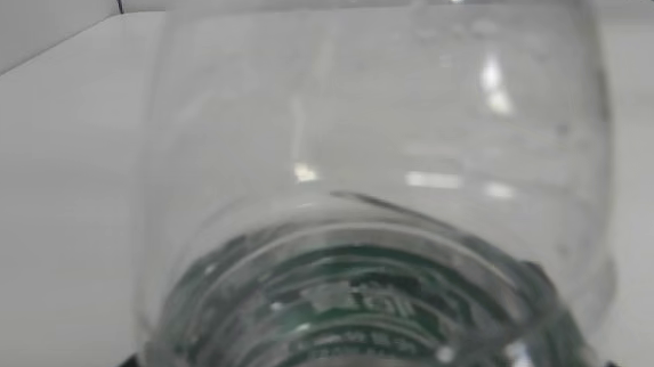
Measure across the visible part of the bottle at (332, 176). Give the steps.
Physical size ≈ 24.6 cm
Edge pixels: (143, 176), (608, 176)
Apparent size = 608 - 143 = 465 px
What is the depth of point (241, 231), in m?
0.259
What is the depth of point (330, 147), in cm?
32.8
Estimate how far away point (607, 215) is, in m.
0.255
